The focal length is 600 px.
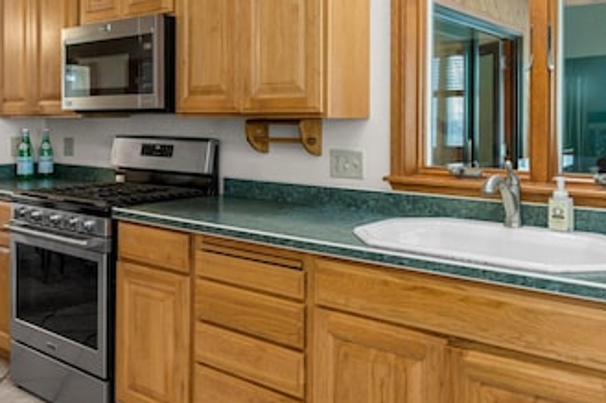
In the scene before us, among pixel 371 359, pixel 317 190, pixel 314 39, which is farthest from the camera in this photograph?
pixel 317 190

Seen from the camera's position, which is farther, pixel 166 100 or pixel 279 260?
pixel 166 100

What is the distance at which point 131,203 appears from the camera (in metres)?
2.46

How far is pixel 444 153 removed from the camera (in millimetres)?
2384

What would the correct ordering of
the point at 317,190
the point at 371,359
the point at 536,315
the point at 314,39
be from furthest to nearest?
the point at 317,190, the point at 314,39, the point at 371,359, the point at 536,315

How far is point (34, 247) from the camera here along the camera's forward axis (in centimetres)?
272

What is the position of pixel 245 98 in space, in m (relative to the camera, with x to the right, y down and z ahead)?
(-0.22, -0.41, 2.35)

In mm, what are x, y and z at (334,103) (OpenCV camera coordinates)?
(117, -366, 2201)

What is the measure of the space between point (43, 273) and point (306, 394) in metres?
1.41

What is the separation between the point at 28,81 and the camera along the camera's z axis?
3376mm

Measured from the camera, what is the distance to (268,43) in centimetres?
226

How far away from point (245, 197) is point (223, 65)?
638 millimetres

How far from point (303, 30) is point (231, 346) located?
1139 mm

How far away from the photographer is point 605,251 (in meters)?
1.75

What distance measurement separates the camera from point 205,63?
97.5 inches

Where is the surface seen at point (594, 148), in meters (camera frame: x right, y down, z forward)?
(1.00, -0.19, 2.02)

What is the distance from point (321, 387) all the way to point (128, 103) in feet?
5.10

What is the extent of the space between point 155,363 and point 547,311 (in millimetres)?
1482

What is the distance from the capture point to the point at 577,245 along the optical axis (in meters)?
1.83

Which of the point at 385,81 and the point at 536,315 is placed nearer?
the point at 536,315

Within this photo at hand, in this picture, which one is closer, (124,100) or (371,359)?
(371,359)

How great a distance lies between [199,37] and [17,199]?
114 cm

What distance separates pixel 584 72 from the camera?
6.61 ft
